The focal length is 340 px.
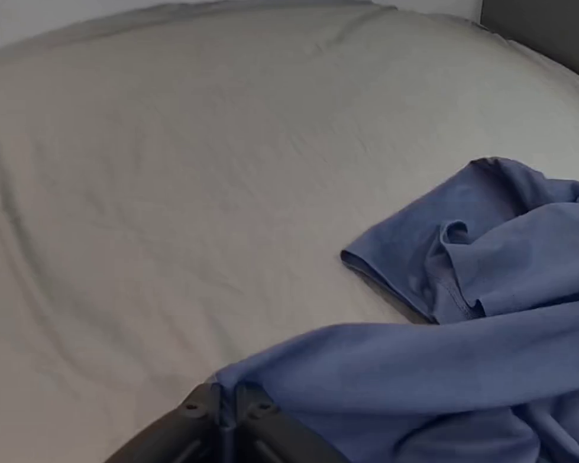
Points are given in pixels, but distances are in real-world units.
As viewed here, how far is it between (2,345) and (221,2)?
1071 mm

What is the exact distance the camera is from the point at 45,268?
0.609 feet

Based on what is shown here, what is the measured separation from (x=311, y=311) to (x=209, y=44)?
0.532 metres

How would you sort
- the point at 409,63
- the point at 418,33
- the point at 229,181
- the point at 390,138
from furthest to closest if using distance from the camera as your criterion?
the point at 418,33 → the point at 409,63 → the point at 390,138 → the point at 229,181

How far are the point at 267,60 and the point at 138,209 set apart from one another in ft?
1.133

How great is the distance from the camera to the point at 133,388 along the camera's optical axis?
144 millimetres

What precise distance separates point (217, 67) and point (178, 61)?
79 millimetres

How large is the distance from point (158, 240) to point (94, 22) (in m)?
0.985

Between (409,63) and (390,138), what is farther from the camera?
(409,63)

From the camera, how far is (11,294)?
0.550 ft

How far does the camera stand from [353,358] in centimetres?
12.8

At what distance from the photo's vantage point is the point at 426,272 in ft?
0.647

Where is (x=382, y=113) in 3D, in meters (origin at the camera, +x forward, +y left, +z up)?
(0.360, -0.108, 0.132)

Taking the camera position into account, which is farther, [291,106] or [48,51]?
[48,51]

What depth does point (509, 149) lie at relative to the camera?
341 millimetres

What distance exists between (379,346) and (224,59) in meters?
0.472

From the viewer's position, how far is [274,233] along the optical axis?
0.223 metres

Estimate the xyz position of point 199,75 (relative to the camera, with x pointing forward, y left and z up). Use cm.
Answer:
(41.4, 11.6, 21.4)

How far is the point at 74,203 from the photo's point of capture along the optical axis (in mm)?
231

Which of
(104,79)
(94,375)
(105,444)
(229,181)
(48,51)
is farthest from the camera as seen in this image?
(48,51)

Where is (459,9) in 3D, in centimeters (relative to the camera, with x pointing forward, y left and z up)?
(112.0, -75.8, 91.7)

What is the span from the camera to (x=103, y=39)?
60.8cm

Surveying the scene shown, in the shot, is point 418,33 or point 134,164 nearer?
point 134,164
